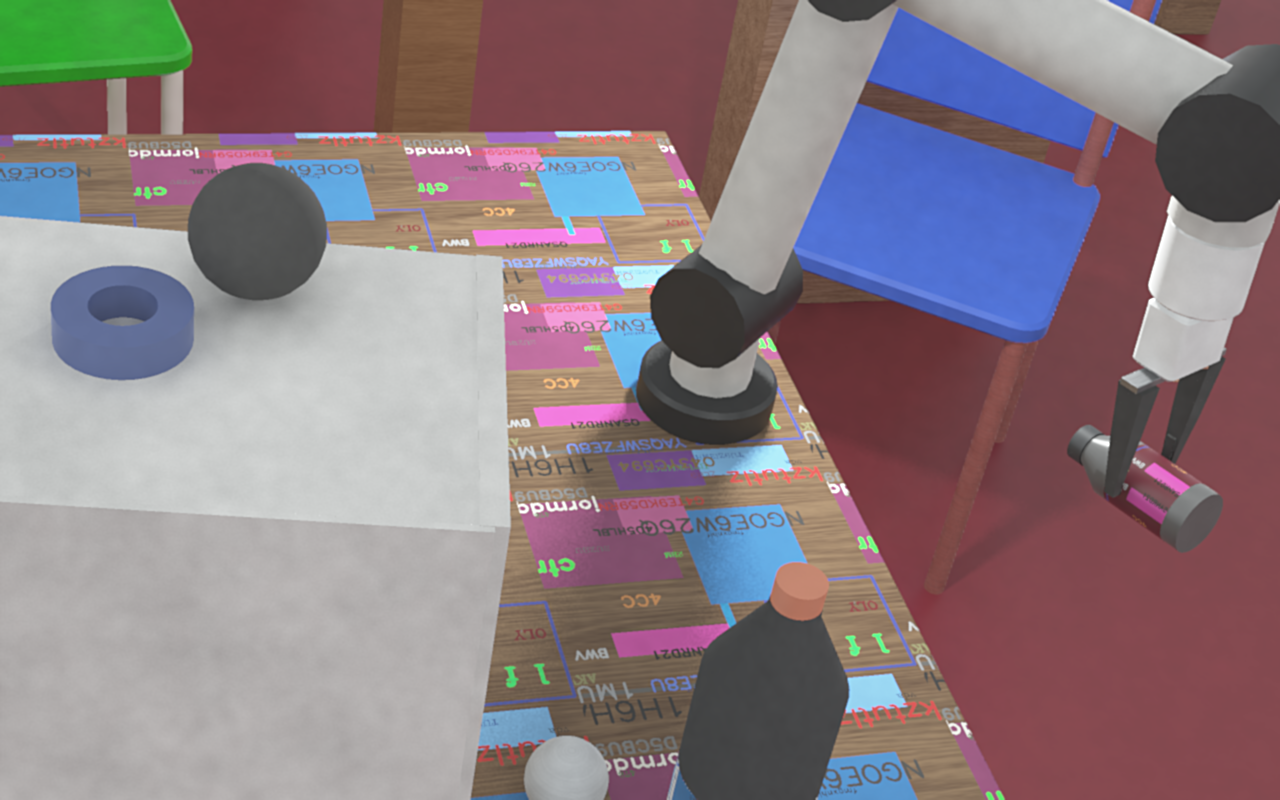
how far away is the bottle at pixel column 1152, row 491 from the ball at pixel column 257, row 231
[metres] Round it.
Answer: 0.8 meters.
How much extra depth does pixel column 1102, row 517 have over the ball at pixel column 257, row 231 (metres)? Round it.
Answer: 1.9 meters.
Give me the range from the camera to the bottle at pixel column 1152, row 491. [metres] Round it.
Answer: 1.5 meters.
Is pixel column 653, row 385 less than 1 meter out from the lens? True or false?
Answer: False.
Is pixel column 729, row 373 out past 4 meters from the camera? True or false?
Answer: False.
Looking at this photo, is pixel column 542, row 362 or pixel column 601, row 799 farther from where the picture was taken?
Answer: Pixel column 542, row 362.
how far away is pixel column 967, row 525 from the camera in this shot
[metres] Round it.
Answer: 2.8 meters.
